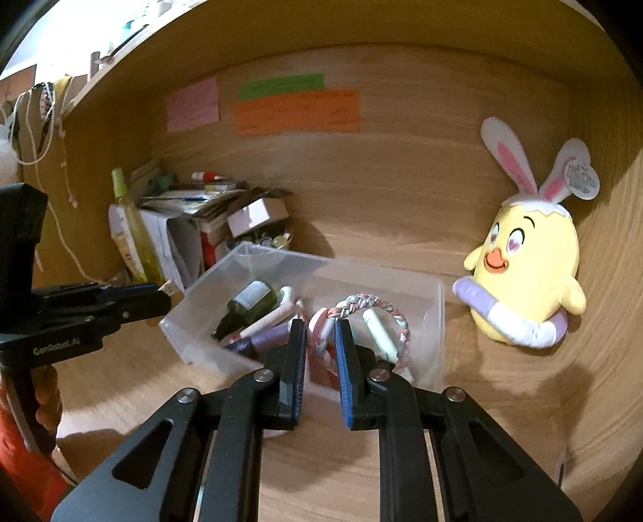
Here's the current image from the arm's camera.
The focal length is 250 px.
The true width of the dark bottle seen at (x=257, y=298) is 1.4 in.
